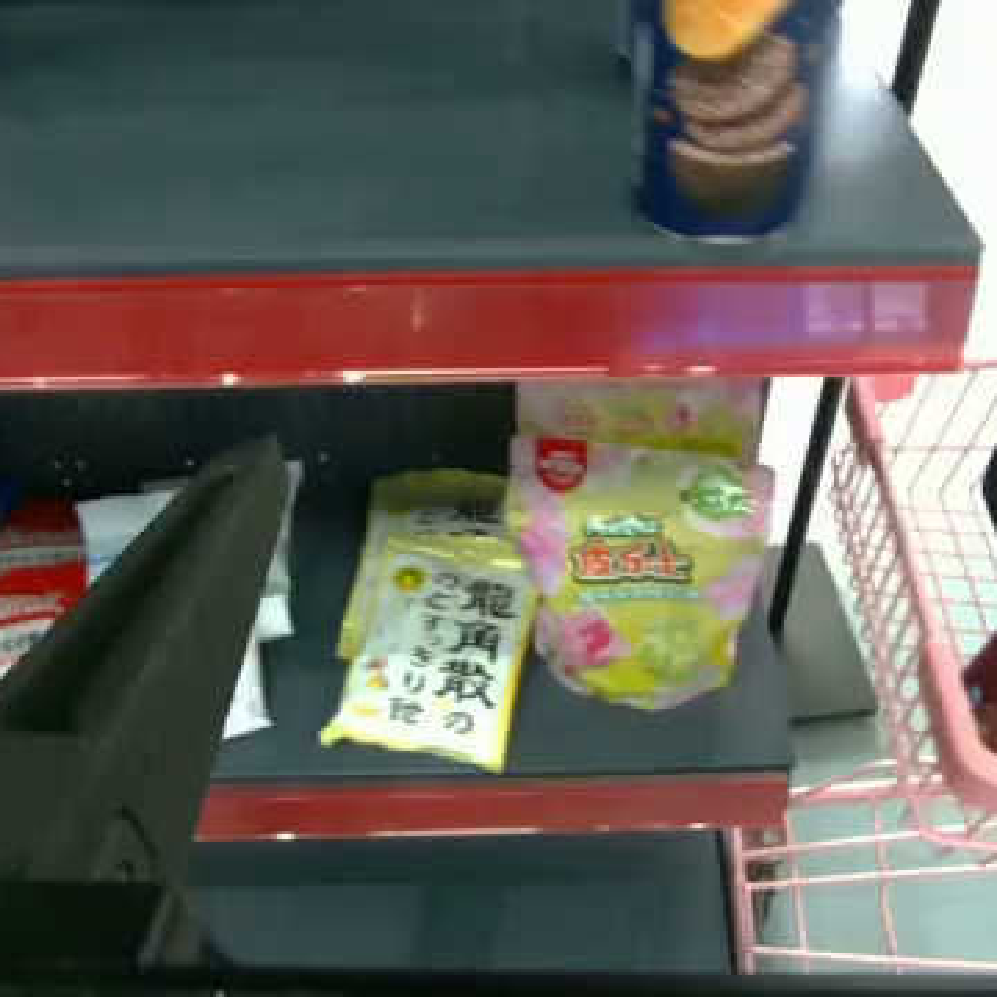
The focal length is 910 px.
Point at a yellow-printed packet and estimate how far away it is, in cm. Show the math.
Pixel: (433, 677)
Edge pixels: (368, 631), (522, 663)
Span in pixels = sqrt((522 - 368)^2 + (663 - 631)^2) = 157 px
Real span ≈ 12.0 cm
Distance = focal length * real span / span in pixels = 910 * 12.0 / 157 = 69.6 cm
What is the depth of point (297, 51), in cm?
48.6
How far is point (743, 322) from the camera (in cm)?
33.7
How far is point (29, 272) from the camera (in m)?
0.331
